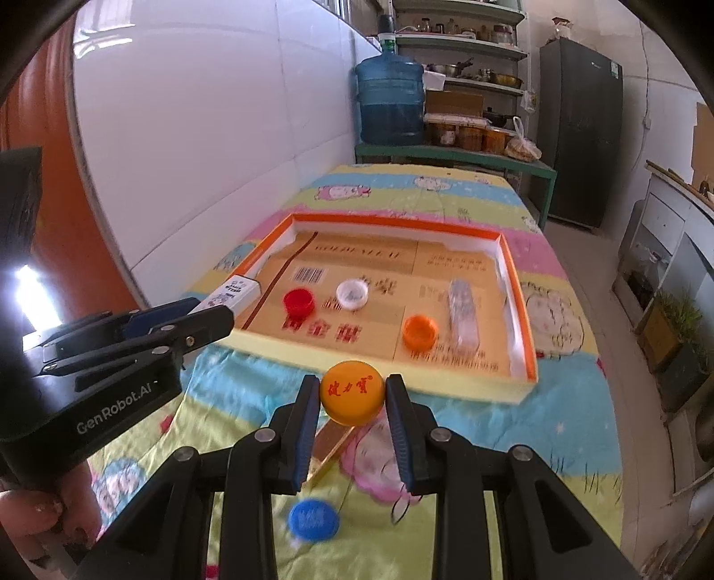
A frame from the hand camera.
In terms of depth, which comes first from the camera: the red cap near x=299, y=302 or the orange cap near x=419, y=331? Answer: the orange cap
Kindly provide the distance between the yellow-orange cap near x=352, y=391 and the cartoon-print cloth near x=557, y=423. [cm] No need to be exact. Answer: 18 cm
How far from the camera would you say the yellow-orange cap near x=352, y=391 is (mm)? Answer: 118 mm
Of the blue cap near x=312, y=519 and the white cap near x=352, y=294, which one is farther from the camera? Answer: the white cap
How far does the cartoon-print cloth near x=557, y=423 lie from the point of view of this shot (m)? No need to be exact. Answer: 0.16 m
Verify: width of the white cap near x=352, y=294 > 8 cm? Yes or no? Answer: no
